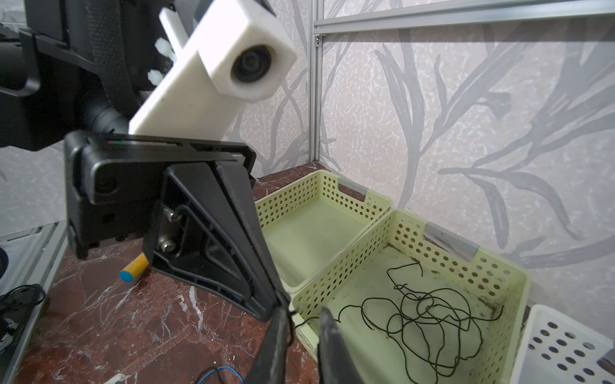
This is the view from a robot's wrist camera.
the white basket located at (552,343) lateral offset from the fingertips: right 0.314 m
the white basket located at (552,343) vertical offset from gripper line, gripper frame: down 0.189 m
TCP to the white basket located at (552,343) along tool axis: 0.103 m
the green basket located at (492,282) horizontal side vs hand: right
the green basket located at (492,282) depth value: 0.342 m
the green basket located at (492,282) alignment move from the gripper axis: right 0.303 m; down 0.183 m
